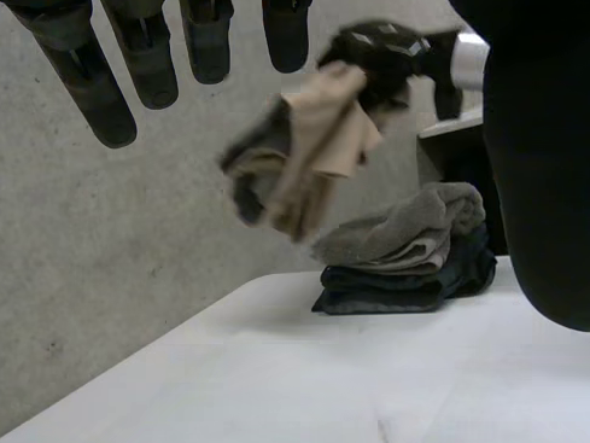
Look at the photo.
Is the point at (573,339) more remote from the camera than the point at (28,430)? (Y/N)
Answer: N.
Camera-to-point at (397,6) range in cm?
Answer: 174.0
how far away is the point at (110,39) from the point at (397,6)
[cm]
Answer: 123.9
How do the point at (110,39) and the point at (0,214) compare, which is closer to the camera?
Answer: point at (0,214)
